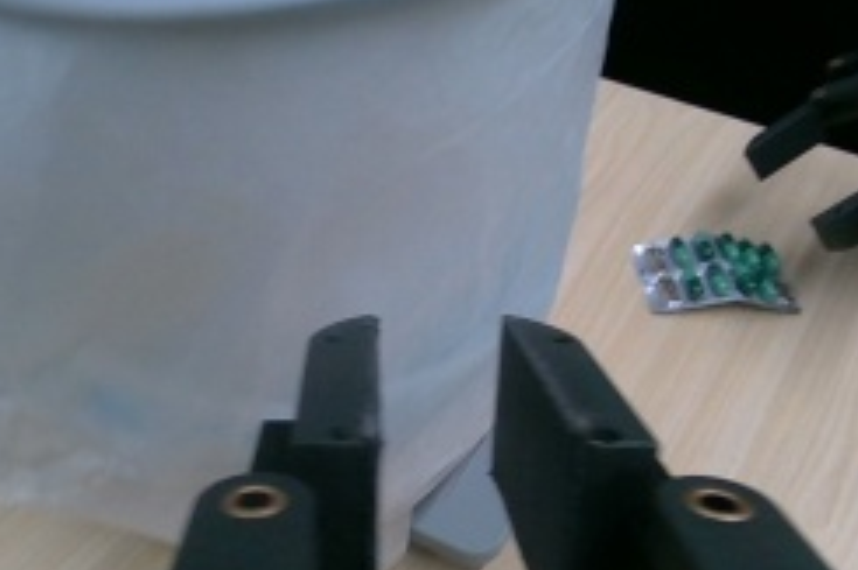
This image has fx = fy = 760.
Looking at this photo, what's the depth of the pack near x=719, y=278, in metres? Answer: ~0.412 m
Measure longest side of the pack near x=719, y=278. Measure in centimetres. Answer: ~7.6 cm
